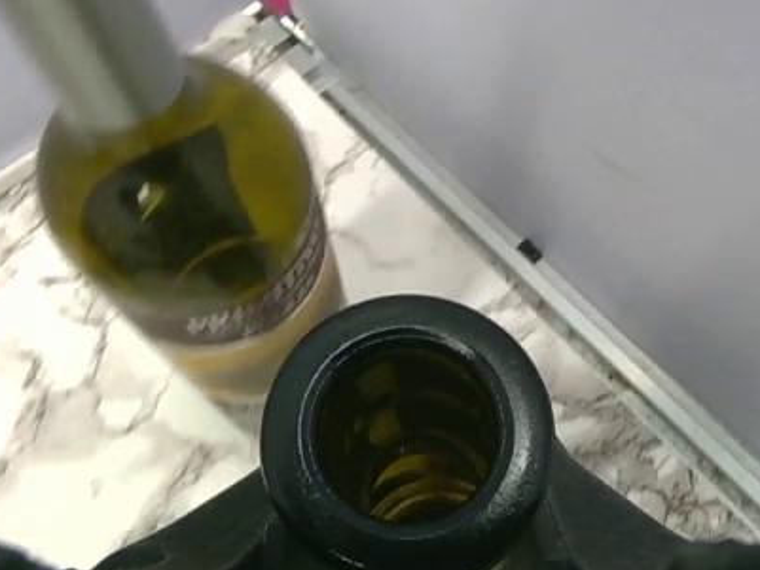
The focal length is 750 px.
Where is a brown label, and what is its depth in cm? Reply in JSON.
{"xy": [247, 319], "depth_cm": 21.8}
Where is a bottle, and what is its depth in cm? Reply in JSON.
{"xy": [408, 423], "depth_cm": 12.6}
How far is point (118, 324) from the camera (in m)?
0.38
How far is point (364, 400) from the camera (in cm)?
11.4
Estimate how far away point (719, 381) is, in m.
0.39
